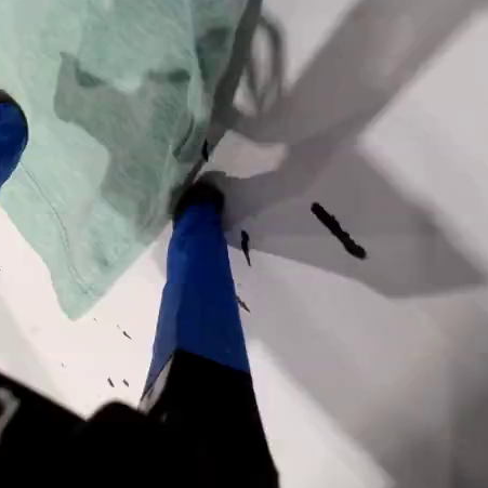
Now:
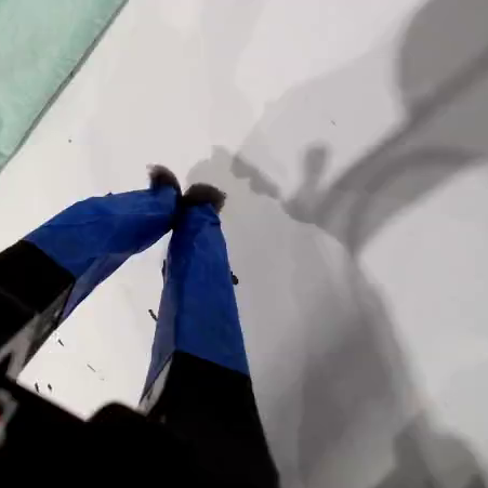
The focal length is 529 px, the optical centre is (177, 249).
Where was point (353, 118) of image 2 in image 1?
out of view
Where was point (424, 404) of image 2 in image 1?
out of view
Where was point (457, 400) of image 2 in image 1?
out of view
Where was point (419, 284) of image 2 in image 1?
out of view
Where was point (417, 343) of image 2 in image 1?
out of view
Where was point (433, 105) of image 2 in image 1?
out of view
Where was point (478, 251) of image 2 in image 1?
out of view
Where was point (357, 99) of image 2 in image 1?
out of view
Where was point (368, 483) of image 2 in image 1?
out of view
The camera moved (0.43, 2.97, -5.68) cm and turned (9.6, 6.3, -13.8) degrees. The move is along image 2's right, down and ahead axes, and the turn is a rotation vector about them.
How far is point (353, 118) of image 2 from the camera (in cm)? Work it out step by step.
Match in image 1: out of view, so can't triangulate
Estimated depth ~ 13.8 cm
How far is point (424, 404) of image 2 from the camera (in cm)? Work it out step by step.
Match in image 1: out of view, so can't triangulate
Estimated depth ~ 14.3 cm
